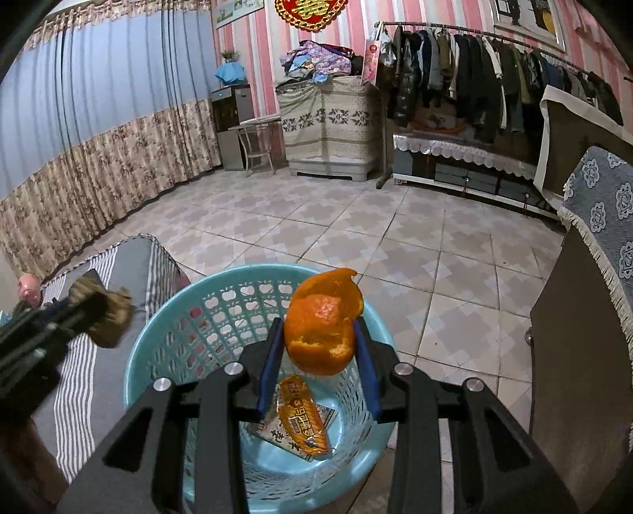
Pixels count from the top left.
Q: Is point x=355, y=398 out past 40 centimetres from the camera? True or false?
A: False
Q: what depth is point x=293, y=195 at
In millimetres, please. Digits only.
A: 1749
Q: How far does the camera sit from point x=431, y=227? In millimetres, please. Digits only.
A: 1252
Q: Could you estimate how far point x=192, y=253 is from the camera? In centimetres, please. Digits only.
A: 125.9
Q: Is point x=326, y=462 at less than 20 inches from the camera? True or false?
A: True
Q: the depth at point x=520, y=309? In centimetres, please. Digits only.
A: 72.6
